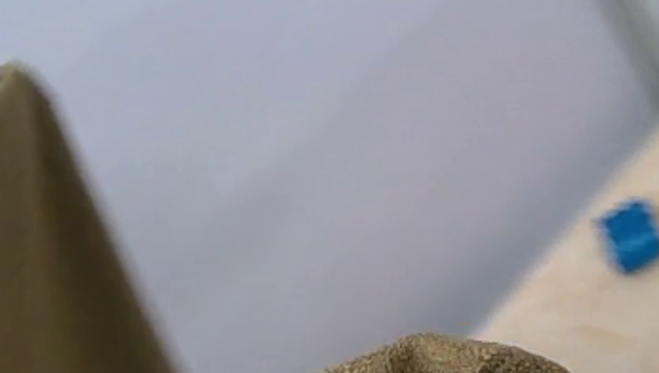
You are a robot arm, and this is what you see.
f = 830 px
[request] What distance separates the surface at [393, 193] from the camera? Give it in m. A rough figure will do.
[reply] 0.89 meters
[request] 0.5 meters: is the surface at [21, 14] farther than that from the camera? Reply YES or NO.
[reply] YES
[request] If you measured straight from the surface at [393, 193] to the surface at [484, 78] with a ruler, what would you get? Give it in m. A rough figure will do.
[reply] 0.16 meters
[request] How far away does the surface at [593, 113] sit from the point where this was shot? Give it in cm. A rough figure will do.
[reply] 98 centimeters
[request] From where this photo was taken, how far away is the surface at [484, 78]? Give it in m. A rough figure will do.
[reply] 0.91 meters
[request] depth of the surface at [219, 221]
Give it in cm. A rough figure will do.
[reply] 83 centimeters
